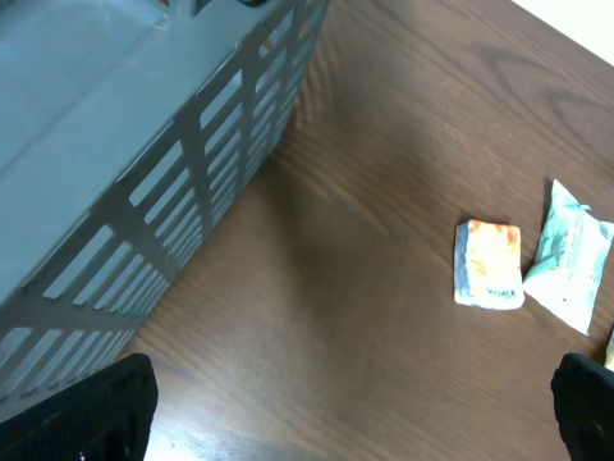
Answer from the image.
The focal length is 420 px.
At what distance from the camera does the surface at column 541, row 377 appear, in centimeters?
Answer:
35.1 cm
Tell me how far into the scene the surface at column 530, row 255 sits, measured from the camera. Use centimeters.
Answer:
38.3 cm
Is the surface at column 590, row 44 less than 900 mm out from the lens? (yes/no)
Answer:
yes
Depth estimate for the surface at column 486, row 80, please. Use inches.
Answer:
17.2 in
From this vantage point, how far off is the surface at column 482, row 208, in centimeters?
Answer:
39.2 cm
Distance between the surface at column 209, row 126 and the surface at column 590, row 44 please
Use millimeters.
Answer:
525 mm
